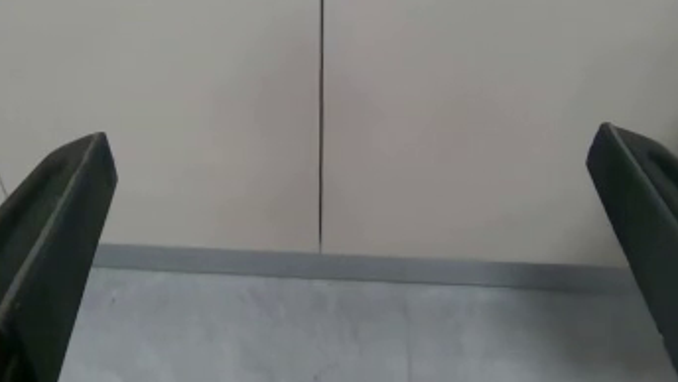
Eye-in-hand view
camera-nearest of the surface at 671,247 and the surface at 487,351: the surface at 671,247
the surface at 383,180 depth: 30.9 inches
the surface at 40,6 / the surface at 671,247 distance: 26.2 inches
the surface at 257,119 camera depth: 28.5 inches
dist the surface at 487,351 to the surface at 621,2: 19.6 inches
